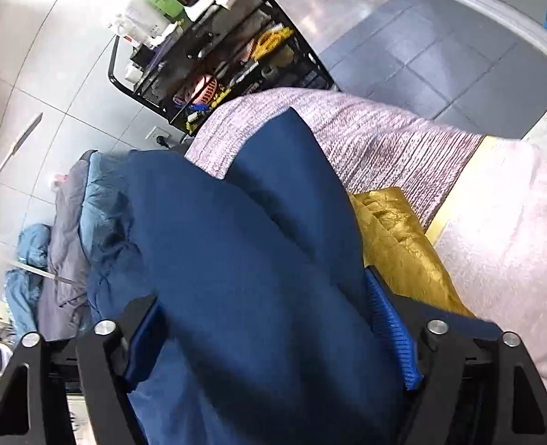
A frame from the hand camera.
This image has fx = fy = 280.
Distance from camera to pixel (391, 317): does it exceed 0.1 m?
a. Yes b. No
b
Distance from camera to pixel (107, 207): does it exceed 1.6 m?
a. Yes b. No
b
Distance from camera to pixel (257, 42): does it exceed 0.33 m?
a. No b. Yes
b
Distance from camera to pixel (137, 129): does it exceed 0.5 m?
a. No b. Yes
b
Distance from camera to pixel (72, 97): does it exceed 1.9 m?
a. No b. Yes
a
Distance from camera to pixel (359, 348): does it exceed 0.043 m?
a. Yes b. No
a
